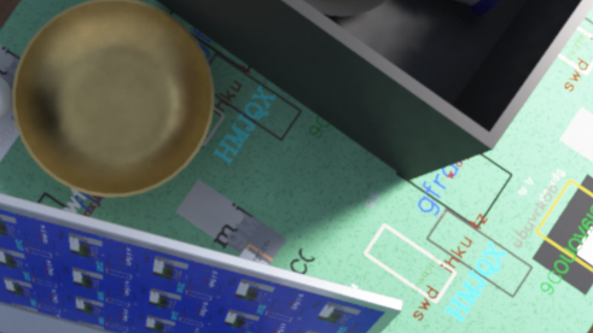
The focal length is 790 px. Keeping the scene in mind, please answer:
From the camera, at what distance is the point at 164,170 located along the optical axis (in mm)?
718

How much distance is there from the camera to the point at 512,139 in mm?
787

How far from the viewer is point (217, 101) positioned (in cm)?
75.8

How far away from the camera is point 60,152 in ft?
2.360

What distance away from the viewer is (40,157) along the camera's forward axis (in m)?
0.699

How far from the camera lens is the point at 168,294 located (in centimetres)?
60.0

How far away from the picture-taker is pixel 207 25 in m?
0.730
